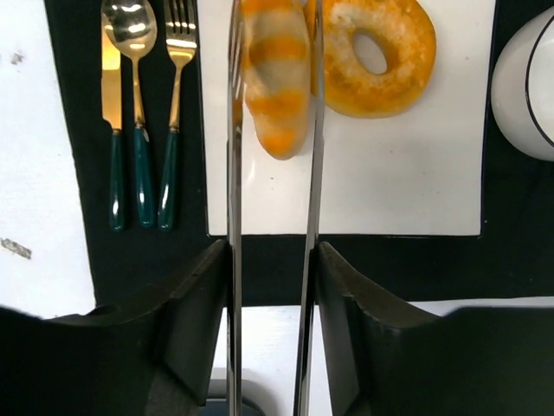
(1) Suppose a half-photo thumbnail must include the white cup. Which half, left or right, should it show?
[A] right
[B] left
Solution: [A] right
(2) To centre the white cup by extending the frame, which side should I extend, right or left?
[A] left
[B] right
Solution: [B] right
